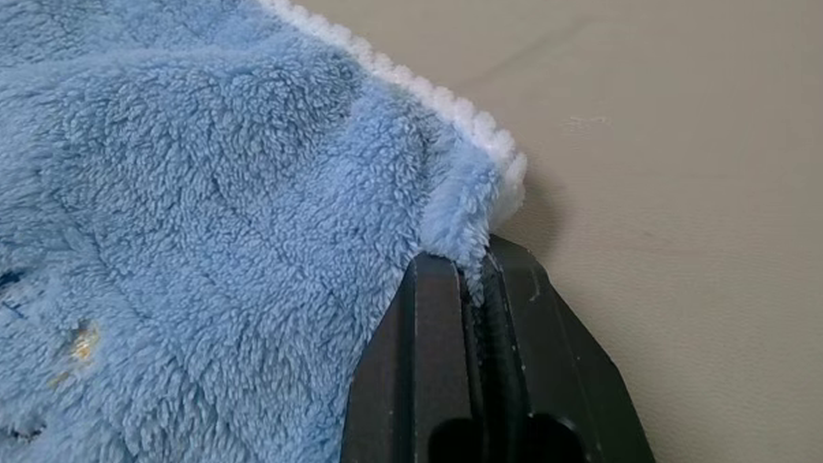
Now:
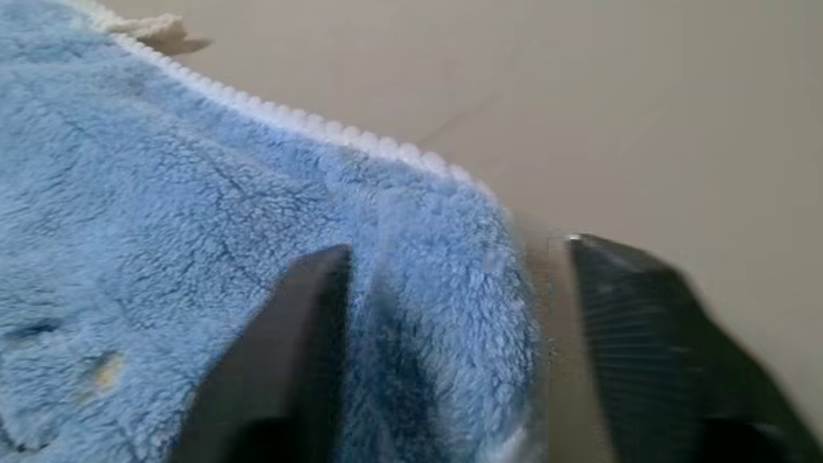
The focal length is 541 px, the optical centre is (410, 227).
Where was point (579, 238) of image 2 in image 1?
moved
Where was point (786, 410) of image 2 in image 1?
on the gripper
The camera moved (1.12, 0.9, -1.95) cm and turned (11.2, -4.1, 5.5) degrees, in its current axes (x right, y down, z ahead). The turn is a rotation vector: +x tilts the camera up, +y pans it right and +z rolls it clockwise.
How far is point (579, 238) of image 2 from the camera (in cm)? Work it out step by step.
In image 1: it moved, so can't triangulate
Depth by eye ≈ 9.1 cm
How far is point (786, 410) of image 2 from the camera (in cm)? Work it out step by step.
In image 1: it moves with the camera, so can't triangulate
Depth by eye ≈ 6.2 cm
